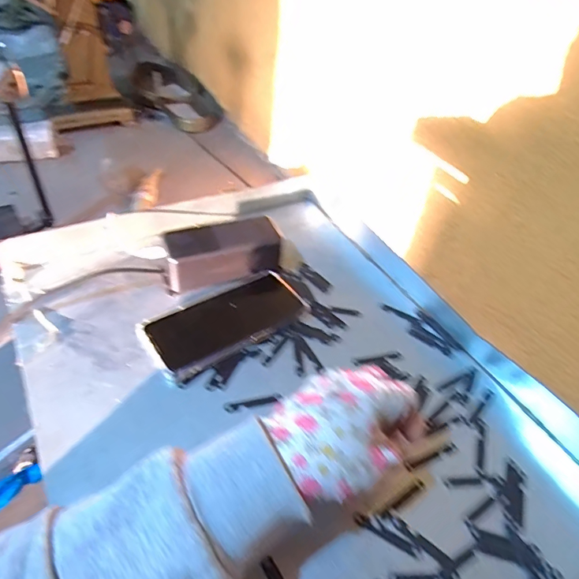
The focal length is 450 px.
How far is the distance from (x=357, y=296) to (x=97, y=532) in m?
0.350

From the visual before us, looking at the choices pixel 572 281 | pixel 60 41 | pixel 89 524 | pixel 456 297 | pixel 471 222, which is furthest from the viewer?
pixel 60 41

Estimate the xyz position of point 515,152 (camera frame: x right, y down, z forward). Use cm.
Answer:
(56.4, -34.1, 113.2)

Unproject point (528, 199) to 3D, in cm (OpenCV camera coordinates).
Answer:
(60.9, -23.0, 115.4)

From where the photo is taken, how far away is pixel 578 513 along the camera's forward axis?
0.367 m

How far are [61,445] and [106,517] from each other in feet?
0.457

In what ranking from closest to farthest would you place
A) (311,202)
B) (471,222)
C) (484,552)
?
(484,552), (311,202), (471,222)

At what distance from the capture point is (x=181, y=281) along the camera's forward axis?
49.2 centimetres

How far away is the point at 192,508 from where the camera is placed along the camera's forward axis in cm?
24.7

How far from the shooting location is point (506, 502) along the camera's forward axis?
0.365 metres

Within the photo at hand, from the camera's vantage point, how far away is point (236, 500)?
255 mm

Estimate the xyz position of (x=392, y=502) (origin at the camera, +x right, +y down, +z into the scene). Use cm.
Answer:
(8.0, 16.6, 35.3)

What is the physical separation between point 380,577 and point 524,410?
21.2cm

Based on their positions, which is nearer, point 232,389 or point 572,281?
point 232,389

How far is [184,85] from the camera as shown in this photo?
2.558m

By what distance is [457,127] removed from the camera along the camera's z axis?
1.248 m

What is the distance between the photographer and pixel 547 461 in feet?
1.294

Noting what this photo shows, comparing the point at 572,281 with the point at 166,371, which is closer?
the point at 166,371

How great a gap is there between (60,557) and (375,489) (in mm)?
223

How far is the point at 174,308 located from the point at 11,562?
26.4cm

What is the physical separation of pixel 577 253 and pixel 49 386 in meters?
1.146

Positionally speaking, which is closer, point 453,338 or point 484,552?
point 484,552

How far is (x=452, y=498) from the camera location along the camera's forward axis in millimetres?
361
